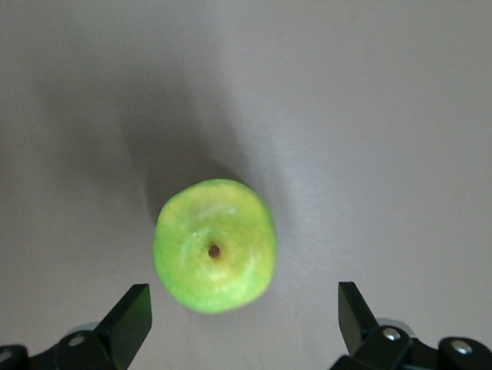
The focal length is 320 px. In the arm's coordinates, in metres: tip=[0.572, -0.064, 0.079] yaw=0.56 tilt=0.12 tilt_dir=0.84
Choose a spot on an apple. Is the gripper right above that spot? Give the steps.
Apple: at (214, 246)
Spot straight below the gripper: (244, 285)
Gap right in the picture ~ -0.015 m
Gap up in the picture ~ 0.021 m
Picture right, in the arm's axes = (cos(yaw), sin(yaw)) = (cos(0.56), sin(0.56)) = (0.847, 0.531)
Picture up, in the arm's axes = (-sin(yaw), cos(yaw)) = (-0.531, 0.847)
Move = gap right * picture right + gap up * picture up = -0.015 * (0.847, 0.531) + 0.021 * (-0.531, 0.847) = (-0.024, 0.010) m
Goal = tip + move = (0.572, -0.064) + (-0.024, 0.010) = (0.548, -0.054) m
Length of the move = sqrt((-0.024)**2 + 0.010**2) = 0.026 m
Lined up (within 0.02 m)? 0.026 >= 0.02, so no
